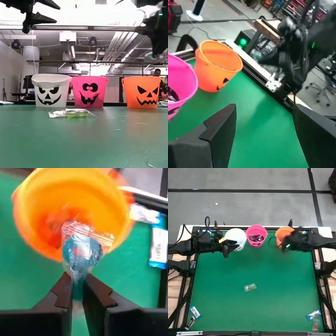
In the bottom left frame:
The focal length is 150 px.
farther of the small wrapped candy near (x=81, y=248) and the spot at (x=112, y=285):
spot at (x=112, y=285)
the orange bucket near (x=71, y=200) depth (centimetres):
26.0
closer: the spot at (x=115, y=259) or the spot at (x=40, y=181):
spot at (x=40, y=181)
